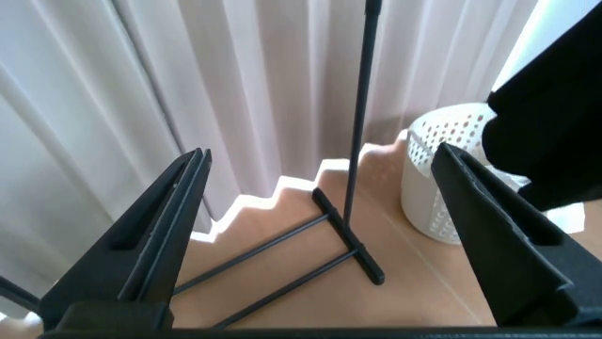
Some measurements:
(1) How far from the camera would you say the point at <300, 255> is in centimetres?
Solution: 104.6 cm.
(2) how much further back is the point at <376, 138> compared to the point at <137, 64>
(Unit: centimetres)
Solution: 68.5 cm.
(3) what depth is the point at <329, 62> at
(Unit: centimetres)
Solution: 94.9 cm.
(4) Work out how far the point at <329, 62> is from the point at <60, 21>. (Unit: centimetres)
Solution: 66.4 cm.
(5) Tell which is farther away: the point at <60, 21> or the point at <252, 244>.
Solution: The point at <252, 244>.
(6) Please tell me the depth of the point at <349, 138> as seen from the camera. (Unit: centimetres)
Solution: 120.7 cm.
